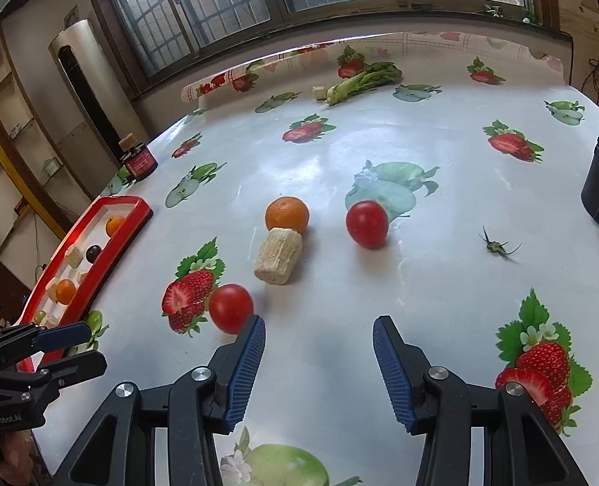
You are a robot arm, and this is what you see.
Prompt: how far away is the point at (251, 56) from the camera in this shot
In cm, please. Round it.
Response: 122cm

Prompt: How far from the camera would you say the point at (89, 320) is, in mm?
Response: 246mm

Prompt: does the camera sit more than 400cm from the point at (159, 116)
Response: no

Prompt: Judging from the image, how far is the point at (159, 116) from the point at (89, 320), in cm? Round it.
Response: 208cm

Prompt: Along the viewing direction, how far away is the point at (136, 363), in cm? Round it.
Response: 19cm

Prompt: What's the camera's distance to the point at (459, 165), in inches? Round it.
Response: 9in

